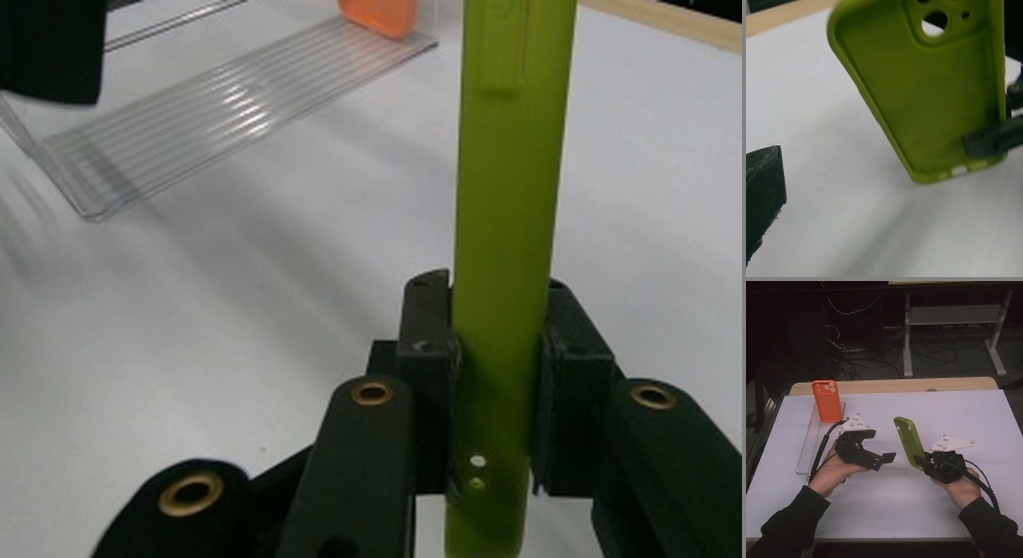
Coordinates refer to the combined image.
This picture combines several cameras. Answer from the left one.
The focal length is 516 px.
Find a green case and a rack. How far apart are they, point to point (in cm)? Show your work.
Green case: pixel (516, 168), depth: about 7.4 cm
Rack: pixel (216, 108), depth: about 32.1 cm
Offset across the image: about 17.2 cm
Depth offset = 32.1 - 7.4 = 24.7 cm
Distance = sqrt(offset across the image^2 + depth offset^2) = sqrt(17.2^2 + 24.7^2) = 30.1 cm
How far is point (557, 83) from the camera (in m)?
0.071
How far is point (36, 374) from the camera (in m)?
0.201
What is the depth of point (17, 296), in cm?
22.8
